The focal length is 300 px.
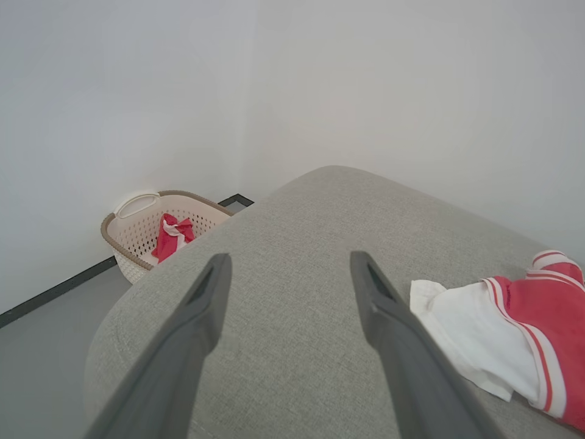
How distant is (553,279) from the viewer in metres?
0.283

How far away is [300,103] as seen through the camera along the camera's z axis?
28.76 inches

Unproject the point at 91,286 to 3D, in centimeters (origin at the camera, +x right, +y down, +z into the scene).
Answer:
(-43.6, 14.6, 64.9)

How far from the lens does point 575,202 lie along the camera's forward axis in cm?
54.1

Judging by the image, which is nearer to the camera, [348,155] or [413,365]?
[413,365]

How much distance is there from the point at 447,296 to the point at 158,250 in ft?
2.191

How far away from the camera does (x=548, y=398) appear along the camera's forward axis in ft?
0.702

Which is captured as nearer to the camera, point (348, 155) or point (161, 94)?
point (161, 94)

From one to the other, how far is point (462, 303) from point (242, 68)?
0.712 m

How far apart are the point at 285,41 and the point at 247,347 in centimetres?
66.4

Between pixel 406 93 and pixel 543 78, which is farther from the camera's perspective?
pixel 406 93

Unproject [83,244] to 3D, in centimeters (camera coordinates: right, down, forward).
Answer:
(-42.8, 5.2, 61.1)

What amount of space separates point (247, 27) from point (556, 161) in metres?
0.700

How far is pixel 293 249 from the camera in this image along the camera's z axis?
13.30 inches

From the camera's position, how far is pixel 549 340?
24.0 cm

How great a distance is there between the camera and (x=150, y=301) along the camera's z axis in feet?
0.920

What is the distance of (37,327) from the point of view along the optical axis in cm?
56.4
